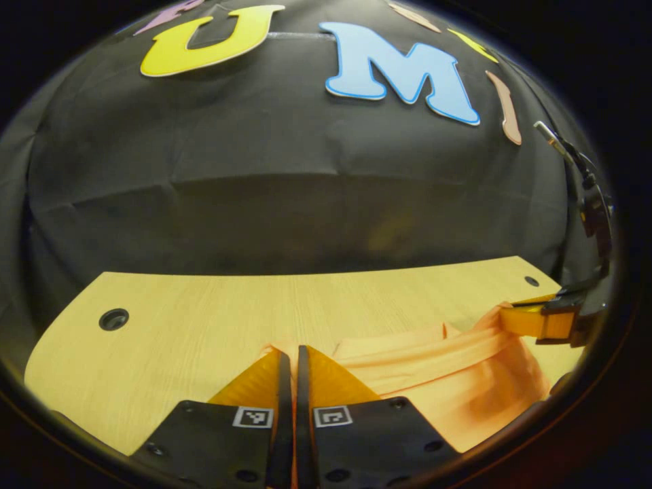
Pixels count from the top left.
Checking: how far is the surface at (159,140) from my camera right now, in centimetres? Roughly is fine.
28 cm.
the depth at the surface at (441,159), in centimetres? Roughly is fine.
38 cm.
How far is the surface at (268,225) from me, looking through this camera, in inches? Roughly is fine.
15 in.
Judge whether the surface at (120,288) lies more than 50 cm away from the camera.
No.
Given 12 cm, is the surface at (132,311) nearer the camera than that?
No.
